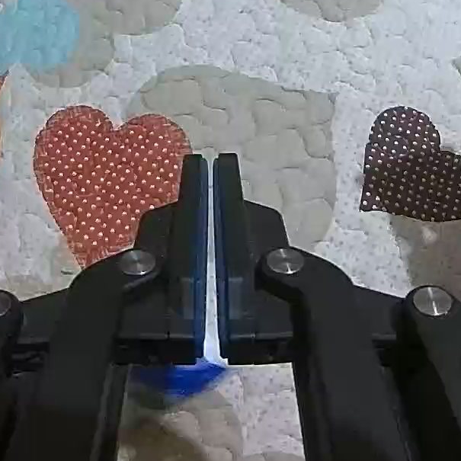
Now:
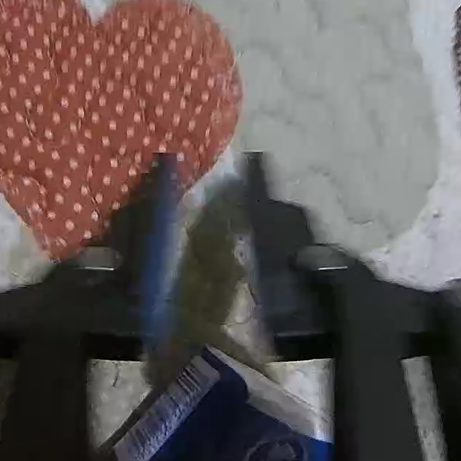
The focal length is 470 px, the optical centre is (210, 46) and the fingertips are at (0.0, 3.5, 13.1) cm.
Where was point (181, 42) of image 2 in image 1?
[161, 143]
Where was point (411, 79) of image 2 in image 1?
[322, 167]
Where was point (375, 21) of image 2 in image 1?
[301, 128]
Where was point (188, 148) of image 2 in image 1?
[157, 204]
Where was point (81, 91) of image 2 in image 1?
[103, 168]
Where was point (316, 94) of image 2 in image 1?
[244, 176]
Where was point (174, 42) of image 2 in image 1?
[157, 143]
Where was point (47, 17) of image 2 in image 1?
[89, 126]
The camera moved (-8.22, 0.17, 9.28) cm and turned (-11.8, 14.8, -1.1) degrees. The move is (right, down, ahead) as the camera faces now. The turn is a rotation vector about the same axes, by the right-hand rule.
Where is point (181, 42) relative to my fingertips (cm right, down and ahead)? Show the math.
Same point in image 1: (161, 143)
Lens distortion: small
Corrected for the turn = (161, 143) rotated by (11.8, -14.8, 1.1) degrees = (33, 45)
Disparity in x = 33 - 181 = -148 px
Pixels from centre = 33 - 210 = -177 px
Depth = (focal length × move right - pixels from centre × move ahead) / disparity = (470 × (-8.22) - (-177) × 9.28) / (-148) = (-3863.4 - (-1642.56)) / (-148) = -2220.84 / (-148) = 15.0 cm
Right of the camera = (x - centre x) × depth / focal length = (181 - 210) × 15.0 / 470 = -0.9 cm
Down from the camera = (y - centre y) × depth / focal length = (42 - 46) × 15.0 / 470 = -0.1 cm
From the fingertips = (right, down, depth) - fingertips = (-0.9, -0.1, 15.0) - (0.0, 3.5, 13.1) = (-0.9, -3.6, 1.9) cm
If I closed now, would that point be between the fingertips? no
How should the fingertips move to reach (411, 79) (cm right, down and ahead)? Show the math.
Same point in image 1: (322, 167)
Lens distortion: large, but it mostly cancels out here
Corrected for the turn = (322, 167) rotated by (11.8, -14.8, 1.1) degrees = (195, 66)
Disparity in x = 195 - 411 = -216 px
Pixels from centre = 195 - 210 = -15 px
Depth = (focal length × move right - pixels from centre × move ahead) / disparity = (470 × (-8.22) - (-15) × 9.28) / (-216) = (-3863.4 - (-139.2)) / (-216) = -3724.2 / (-216) = 17.2 cm
Right of the camera ≈ 7.9 cm
Down from the camera ≈ 1.3 cm
From the fingertips = (right, down, depth) - fingertips = (7.9, 1.3, 17.2) - (0.0, 3.5, 13.1) = (7.9, -2.2, 4.1) cm
If I closed now, would that point be between the fingertips? no
